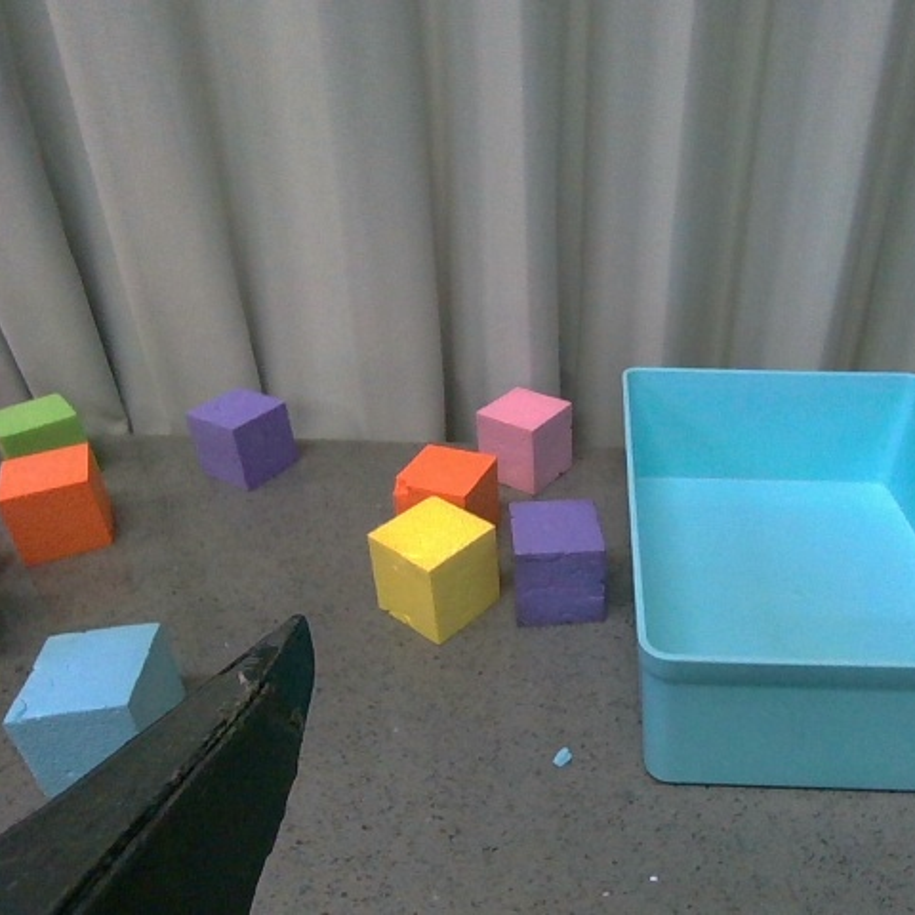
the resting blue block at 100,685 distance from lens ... 37.4 cm.
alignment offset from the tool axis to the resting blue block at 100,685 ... 23.1 cm left, 21.2 cm down.
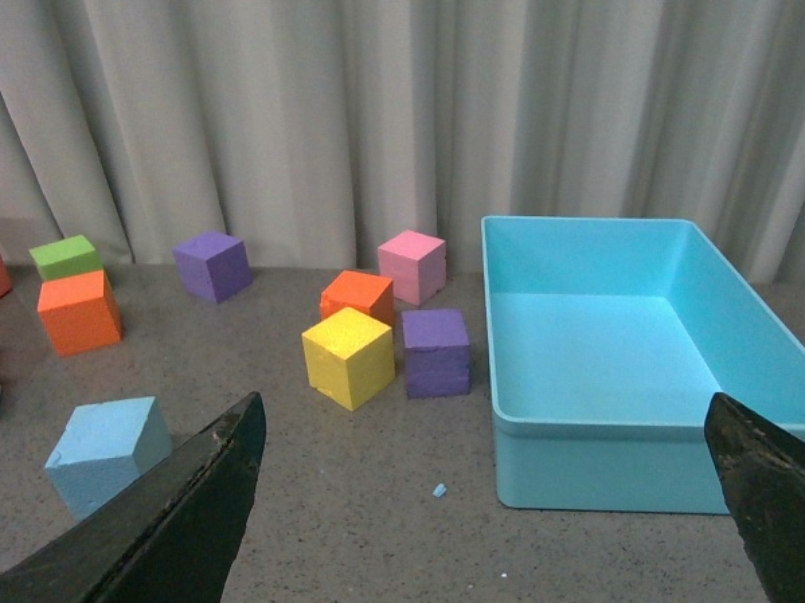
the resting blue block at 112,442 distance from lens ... 37.2 cm.
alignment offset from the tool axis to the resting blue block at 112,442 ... 23.2 cm left, 21.1 cm down.
